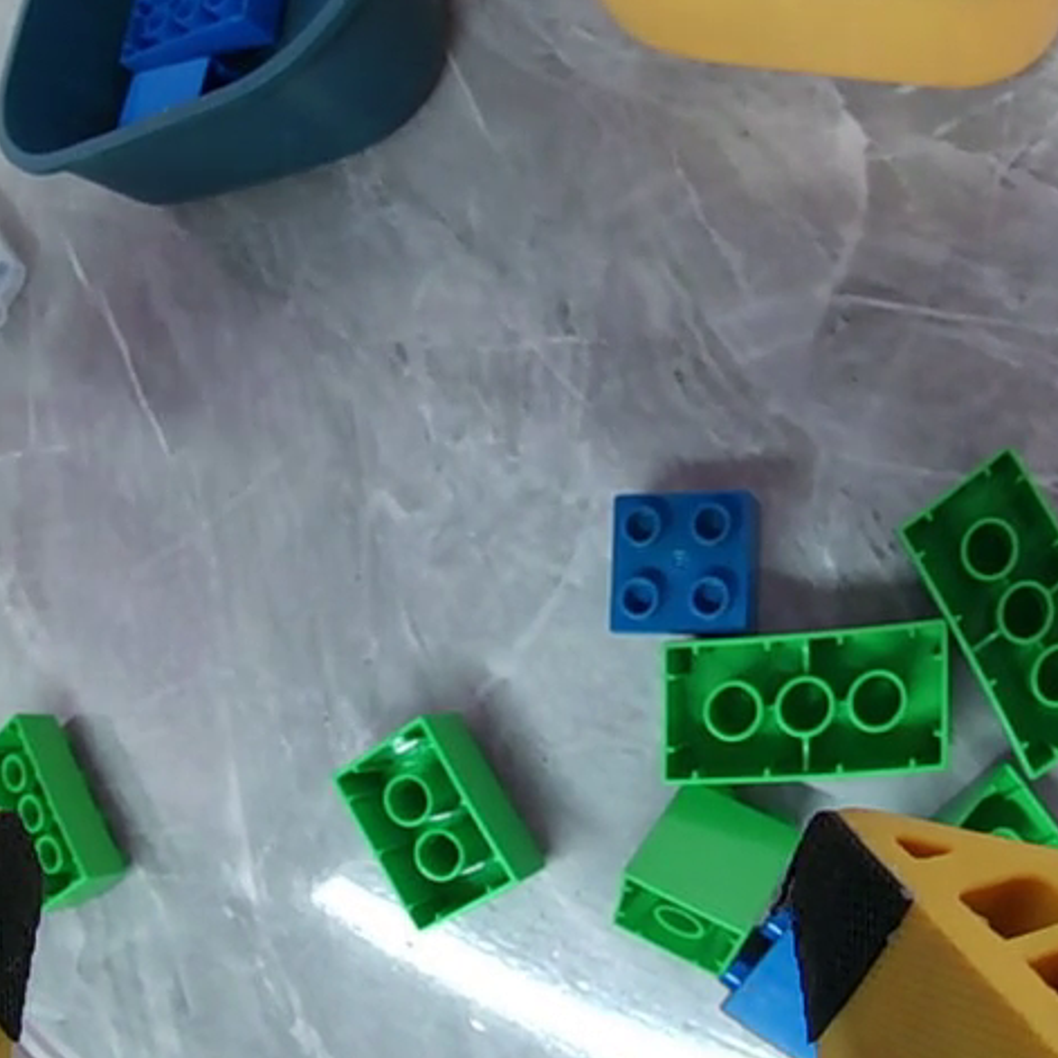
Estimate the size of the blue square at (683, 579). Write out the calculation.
True span ≈ 3.1 cm
Endpoints: (683, 493), (683, 634)
Span in the image = 634 - 493 = 141 px
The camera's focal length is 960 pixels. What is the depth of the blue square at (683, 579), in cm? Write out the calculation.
Depth = focal length * true span / span in the image = 960 * 3.1 / 141 = 21.1 cm
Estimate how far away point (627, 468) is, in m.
0.233
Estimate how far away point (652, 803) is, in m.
0.209
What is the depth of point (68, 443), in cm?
33.9
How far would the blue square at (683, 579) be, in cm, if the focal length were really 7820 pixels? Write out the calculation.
Depth = focal length * true span / span in the image = 7820 * 3.1 / 141 = 171.9 cm
